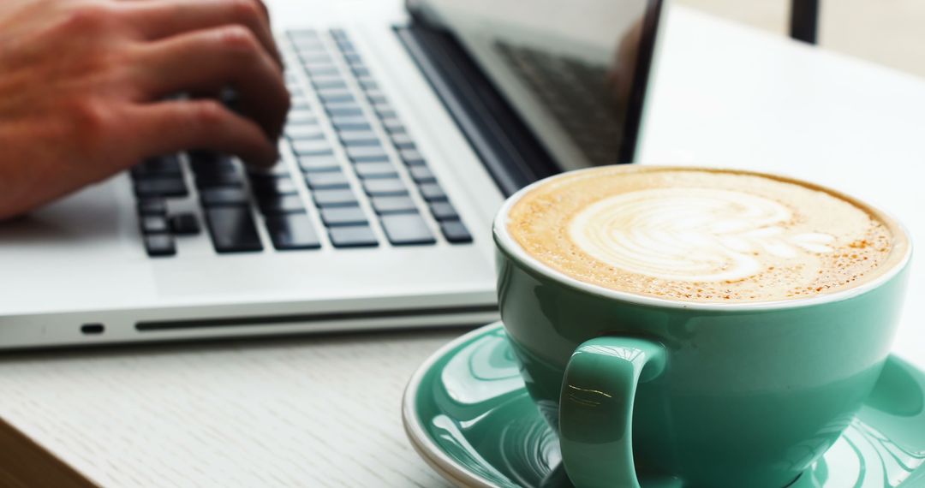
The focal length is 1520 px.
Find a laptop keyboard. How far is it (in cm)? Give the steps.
Location: (319, 179)
Opposite edges: (139, 207), (416, 149)
Size in the image = sqrt((416 - 139)^2 + (207 - 149)^2) = 283 px
True size ≈ 10.3 cm
Depth = focal length * true size / size in the image = 1520 * 10.3 / 283 = 55.3 cm
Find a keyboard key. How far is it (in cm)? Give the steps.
Location: (232, 229)
Opposite edges: (205, 210), (261, 250)
Size in the image = sqrt((261 - 205)^2 + (250 - 210)^2) = 69 px
True size ≈ 2.3 cm
Depth = focal length * true size / size in the image = 1520 * 2.3 / 69 = 50.7 cm
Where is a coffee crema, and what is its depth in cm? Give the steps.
Location: (701, 233)
Opposite edges: (507, 222), (904, 244)
Size in the image = sqrt((904 - 507)^2 + (244 - 222)^2) = 398 px
True size ≈ 10.3 cm
Depth = focal length * true size / size in the image = 1520 * 10.3 / 398 = 39.3 cm
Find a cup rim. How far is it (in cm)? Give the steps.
Location: (689, 305)
Opposite edges: (496, 242), (906, 264)
Size in the image = sqrt((906 - 496)^2 + (264 - 242)^2) = 411 px
True size ≈ 10.1 cm
Depth = focal length * true size / size in the image = 1520 * 10.1 / 411 = 37.4 cm
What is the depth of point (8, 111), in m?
0.540
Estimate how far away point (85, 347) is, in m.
0.456
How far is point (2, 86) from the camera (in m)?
0.552
